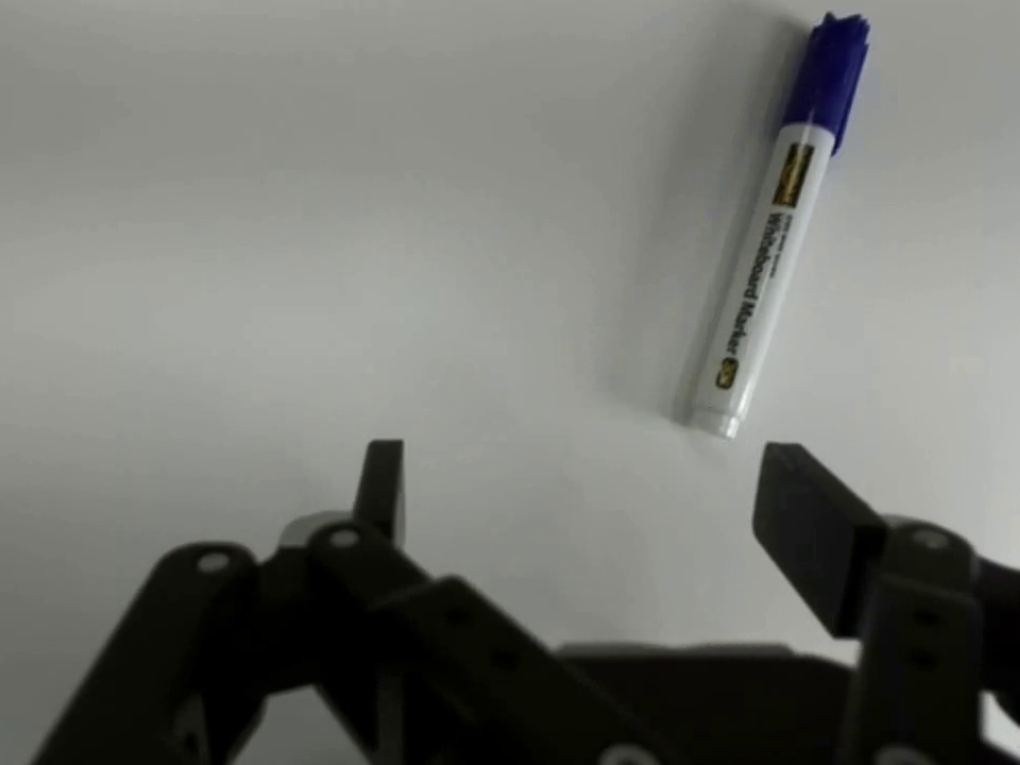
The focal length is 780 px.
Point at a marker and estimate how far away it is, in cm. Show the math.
Position in the image: (837, 44)
Opposite edges: (754, 214), (804, 231)
Apparent size = √((804 − 754)² + (231 − 214)²) = 53 px
Actual size ≈ 1.5 cm
Depth = focal length × actual size ÷ apparent size = 780 × 1.5 ÷ 53 = 22.1 cm
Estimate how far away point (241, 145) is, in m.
0.209
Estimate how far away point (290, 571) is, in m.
0.119
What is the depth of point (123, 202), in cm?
20.3
